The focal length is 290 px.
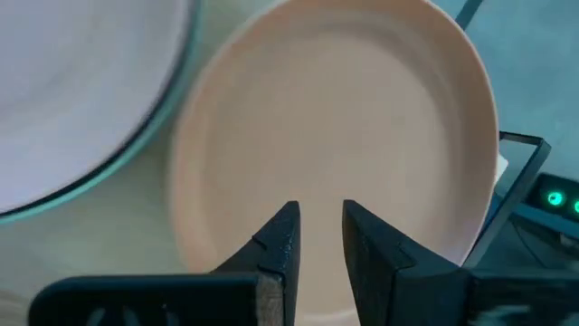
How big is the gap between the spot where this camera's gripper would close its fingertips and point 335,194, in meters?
0.083

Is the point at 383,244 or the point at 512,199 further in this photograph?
the point at 512,199

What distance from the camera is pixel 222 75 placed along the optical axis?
0.149 meters

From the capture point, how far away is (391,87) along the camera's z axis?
182mm

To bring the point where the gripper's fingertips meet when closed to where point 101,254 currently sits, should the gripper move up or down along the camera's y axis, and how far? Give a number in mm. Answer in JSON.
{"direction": "down", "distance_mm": 31}

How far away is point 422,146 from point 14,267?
9.66 inches

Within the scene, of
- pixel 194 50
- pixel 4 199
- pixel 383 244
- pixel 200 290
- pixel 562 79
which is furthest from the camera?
pixel 562 79

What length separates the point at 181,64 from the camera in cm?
11.3

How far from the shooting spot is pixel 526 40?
1.002 meters

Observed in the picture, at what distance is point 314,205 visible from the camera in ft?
0.616

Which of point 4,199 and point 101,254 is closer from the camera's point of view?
point 4,199

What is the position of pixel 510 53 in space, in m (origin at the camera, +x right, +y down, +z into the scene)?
(0.743, -0.380, 1.002)

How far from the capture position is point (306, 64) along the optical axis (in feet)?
0.540

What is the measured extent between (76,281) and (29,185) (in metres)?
0.103

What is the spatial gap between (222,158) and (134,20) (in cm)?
7.6

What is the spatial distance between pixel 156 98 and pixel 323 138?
97 millimetres

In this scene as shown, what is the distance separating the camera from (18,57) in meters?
0.111

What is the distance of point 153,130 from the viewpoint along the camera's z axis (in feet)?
0.386

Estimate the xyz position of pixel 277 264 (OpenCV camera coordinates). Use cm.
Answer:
(-0.4, 2.1, 6.1)

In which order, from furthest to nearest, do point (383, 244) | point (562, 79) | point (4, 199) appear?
point (562, 79), point (4, 199), point (383, 244)

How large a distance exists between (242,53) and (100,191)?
103mm

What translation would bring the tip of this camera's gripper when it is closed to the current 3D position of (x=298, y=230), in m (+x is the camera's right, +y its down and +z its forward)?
(-0.010, 0.000, -0.029)

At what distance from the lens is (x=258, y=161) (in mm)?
170

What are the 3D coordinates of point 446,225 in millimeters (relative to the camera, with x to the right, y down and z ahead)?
(103, 42, 199)

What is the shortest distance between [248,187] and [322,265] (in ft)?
0.252

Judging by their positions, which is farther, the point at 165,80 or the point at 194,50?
the point at 194,50

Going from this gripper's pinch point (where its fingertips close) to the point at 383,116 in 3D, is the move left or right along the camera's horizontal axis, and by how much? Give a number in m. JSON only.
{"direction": "right", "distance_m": 0.045}
